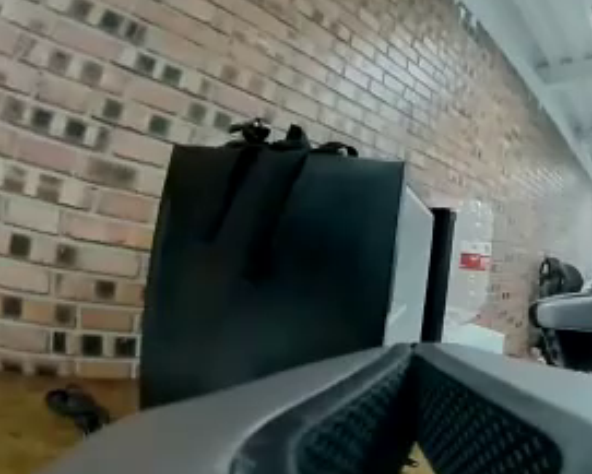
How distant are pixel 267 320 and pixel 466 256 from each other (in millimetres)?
846

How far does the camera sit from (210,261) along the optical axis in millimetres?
451

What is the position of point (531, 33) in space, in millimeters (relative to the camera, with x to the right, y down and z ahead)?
(1778, -1588, 1795)

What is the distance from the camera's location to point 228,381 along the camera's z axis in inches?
17.15

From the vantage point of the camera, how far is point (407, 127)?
3.949 feet

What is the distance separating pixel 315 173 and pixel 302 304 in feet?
0.50

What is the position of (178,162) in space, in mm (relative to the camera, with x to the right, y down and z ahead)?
(-178, -105, 494)

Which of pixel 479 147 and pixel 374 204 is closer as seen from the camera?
pixel 374 204

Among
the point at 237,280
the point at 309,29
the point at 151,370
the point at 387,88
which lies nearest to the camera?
the point at 237,280

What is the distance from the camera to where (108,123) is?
702 millimetres

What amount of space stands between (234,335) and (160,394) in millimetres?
181

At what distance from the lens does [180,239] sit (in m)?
0.48

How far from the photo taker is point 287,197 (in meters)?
0.40

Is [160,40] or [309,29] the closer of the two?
[160,40]

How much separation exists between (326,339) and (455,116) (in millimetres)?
1421

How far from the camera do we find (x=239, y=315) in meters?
0.43

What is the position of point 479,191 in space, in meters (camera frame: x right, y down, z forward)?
(0.977, -0.228, 1.567)

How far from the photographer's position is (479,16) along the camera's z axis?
1.42m

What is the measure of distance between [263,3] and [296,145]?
2.226ft

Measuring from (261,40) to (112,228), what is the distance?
61.1 cm

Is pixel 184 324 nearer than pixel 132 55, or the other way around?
pixel 184 324

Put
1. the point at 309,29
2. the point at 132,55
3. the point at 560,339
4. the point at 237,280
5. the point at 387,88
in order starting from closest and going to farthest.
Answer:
the point at 560,339 < the point at 237,280 < the point at 132,55 < the point at 309,29 < the point at 387,88

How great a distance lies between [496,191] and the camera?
5.585 feet
